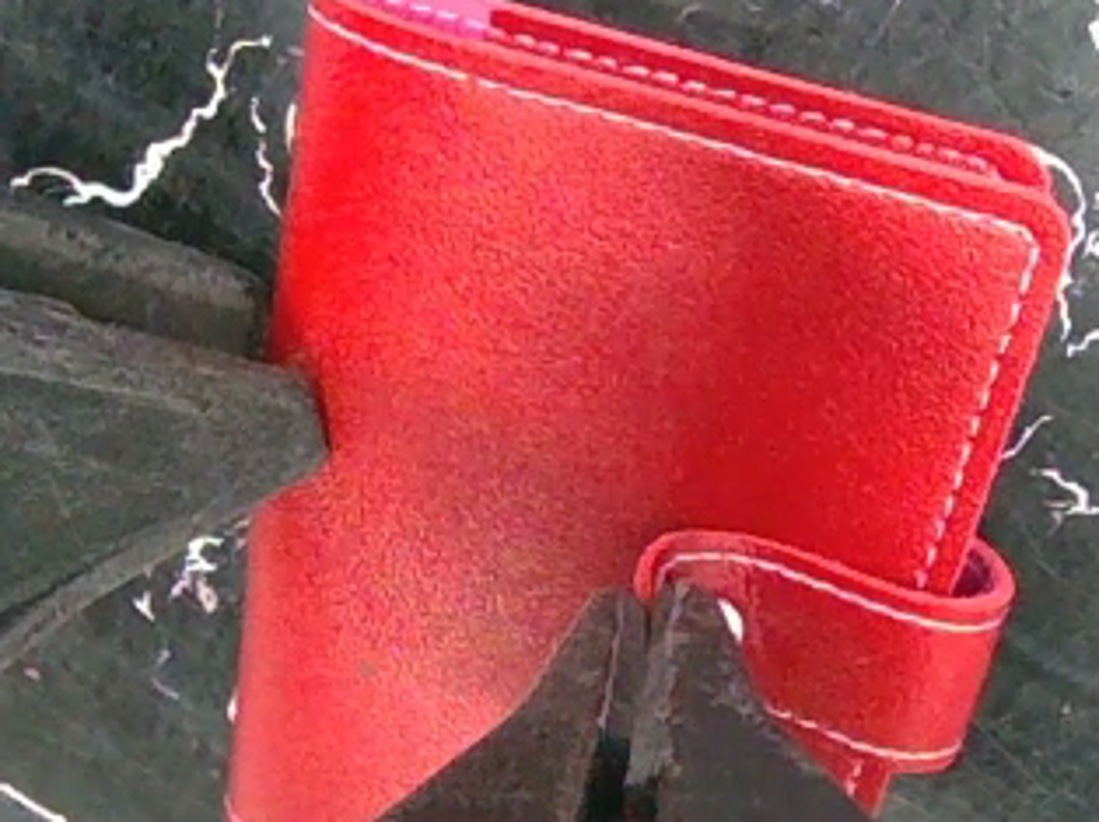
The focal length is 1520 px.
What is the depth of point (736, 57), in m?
0.150
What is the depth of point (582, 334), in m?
0.146
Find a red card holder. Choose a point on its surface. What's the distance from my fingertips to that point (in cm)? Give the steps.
Where the fingertips would meet: pixel (646, 626), depth ~ 14.9 cm
Red card holder: pixel (666, 281), depth ~ 14.2 cm
Forward = object depth - fingertip depth = 14.2 - 14.9 = -0.7 cm
Right of the fingertips ~ 0.2 cm
Down from the fingertips ~ -3.3 cm
Distance = sqrt(forward**2 + right**2 + down**2) = sqrt((-0.7)**2 + 0.2**2 + (-3.3)**2) = 3.4 cm
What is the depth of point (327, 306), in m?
0.154
